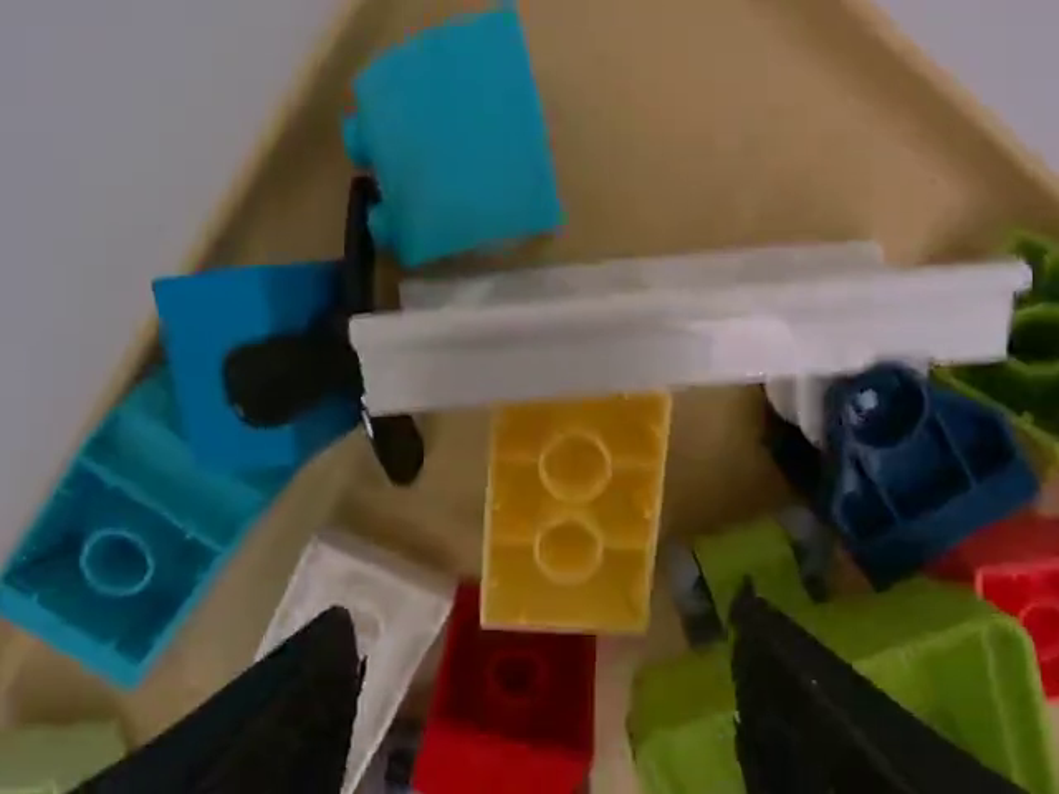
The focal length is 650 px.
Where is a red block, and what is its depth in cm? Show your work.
Position in the image: (508, 695)
Opposite edges: (435, 686), (593, 724)
Size in the image = sqrt((593 - 435)**2 + (724 - 686)**2) = 163 px
Actual size ~ 3.3 cm
Depth = focal length * actual size / size in the image = 650 * 3.3 / 163 = 13.2 cm
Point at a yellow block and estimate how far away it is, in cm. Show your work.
Position in the image: (571, 538)
Opposite edges: (485, 503), (660, 516)
Size in the image = sqrt((660 - 485)**2 + (516 - 503)**2) = 175 px
Actual size ~ 3.3 cm
Depth = focal length * actual size / size in the image = 650 * 3.3 / 175 = 12.3 cm
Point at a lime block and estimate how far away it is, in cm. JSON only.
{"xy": [930, 682], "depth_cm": 10.7}
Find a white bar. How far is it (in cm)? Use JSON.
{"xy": [687, 334], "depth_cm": 9.8}
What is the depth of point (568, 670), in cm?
13.7
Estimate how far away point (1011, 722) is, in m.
0.11
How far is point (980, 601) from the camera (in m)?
0.10
